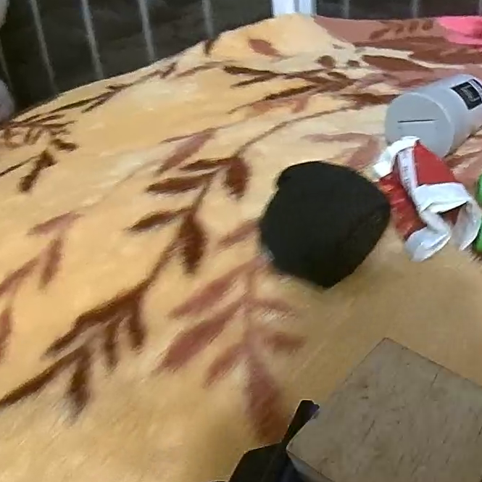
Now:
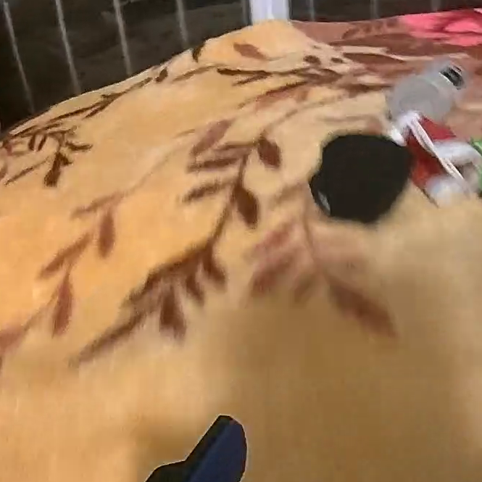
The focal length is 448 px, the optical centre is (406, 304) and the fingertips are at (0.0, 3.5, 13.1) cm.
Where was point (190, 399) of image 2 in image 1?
out of view
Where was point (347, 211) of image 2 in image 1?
[294, 267]
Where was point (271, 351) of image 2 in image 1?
[161, 443]
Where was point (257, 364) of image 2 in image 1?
[142, 457]
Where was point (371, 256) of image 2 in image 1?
[309, 330]
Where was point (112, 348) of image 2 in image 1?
[22, 404]
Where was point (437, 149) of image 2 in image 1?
[420, 192]
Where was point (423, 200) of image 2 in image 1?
[401, 256]
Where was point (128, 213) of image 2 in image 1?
[77, 238]
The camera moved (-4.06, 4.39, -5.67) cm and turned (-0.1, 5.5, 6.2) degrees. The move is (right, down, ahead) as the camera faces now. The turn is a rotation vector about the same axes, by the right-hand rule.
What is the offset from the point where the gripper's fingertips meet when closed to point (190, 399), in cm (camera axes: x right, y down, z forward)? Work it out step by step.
In image 1: out of view, so can't triangulate
Estimated depth ~ 16.2 cm
Right of the camera ~ -8.7 cm
Down from the camera ~ 3.8 cm
From the fingertips = (right, down, depth) - fingertips = (-8.7, 3.8, 16.2) - (0.0, 3.5, 13.1) = (-8.7, 0.3, 3.1) cm
Between the fingers? no
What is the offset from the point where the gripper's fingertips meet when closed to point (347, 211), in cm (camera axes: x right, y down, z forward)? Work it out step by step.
In image 1: (294, 267)
Lens distortion: small
With the camera's turn undone = (294, 267) rotated by (0.1, -5.5, -6.2) degrees = (244, 280)
Disparity in x = 244 - 347 = -103 px
Pixels from centre = 244 - 406 = -162 px
Depth = (focal length * move right - pixels from centre * move ahead) / disparity = (448 * (-4.06) - (-162) * (-5.67)) / (-103) = (-1818.88 - 918.54) / (-103) = -2737.42 / (-103) = 26.6 cm
Right of the camera ~ -3.6 cm
Down from the camera ~ -5.7 cm
From the fingertips = (right, down, depth) - fingertips = (-3.6, -5.7, 26.6) - (0.0, 3.5, 13.1) = (-3.6, -9.2, 13.5) cm
Between the fingers? no
